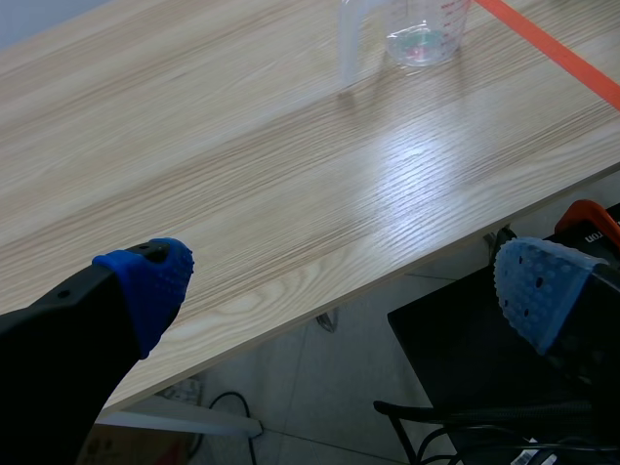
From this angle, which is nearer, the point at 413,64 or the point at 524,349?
the point at 413,64

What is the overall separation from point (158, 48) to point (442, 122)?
1.251 feet

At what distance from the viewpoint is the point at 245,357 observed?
1030 mm

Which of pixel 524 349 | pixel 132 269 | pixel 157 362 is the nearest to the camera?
pixel 132 269

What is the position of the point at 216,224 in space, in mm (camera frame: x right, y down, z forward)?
(-84, -7, 345)

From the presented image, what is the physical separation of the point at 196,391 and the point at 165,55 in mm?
833

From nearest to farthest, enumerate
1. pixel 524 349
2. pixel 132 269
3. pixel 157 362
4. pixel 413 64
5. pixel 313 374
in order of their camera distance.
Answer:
pixel 132 269
pixel 157 362
pixel 413 64
pixel 524 349
pixel 313 374

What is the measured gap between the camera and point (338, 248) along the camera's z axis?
0.308 meters

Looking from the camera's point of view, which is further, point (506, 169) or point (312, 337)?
point (312, 337)

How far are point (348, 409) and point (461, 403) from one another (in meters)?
0.532

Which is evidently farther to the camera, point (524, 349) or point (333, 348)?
point (333, 348)

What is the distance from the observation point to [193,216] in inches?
13.96

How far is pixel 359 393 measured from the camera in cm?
92.2

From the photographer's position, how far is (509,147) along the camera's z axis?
1.049ft

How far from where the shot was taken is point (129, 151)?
0.417 metres

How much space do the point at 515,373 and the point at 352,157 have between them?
0.321 metres

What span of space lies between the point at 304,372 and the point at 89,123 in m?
0.754

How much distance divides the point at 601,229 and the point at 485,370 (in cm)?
23.8

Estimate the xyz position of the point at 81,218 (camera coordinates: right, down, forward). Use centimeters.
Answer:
(-22.9, -1.4, 38.4)

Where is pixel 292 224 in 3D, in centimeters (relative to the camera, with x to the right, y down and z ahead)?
(-1.5, -0.7, 32.8)

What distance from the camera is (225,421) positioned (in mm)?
729

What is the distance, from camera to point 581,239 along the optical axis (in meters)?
0.492

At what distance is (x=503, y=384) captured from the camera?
0.439 meters
